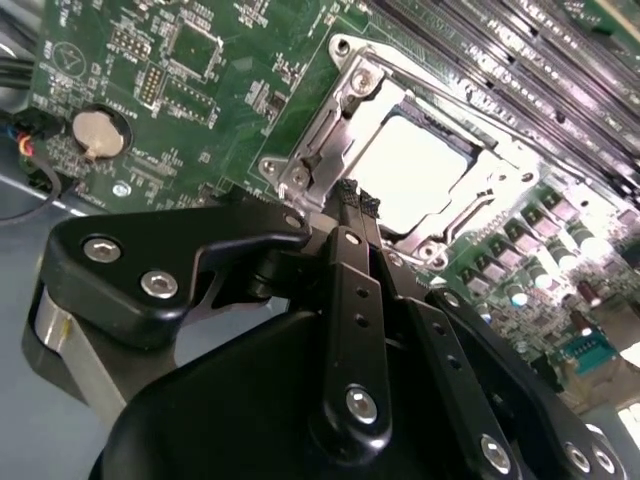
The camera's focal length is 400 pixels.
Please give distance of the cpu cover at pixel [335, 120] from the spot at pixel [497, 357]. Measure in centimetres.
Roughly 9.9 cm.
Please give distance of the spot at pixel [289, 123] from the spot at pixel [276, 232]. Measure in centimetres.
Roughly 7.0 cm.
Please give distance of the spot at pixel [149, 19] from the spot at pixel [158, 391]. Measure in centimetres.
Roughly 13.4 cm.
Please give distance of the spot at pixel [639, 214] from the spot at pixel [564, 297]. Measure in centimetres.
Roughly 5.4 cm.
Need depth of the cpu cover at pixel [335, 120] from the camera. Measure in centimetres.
Roughly 15.1 cm.
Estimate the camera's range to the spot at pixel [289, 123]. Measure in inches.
Roughly 6.2 in.
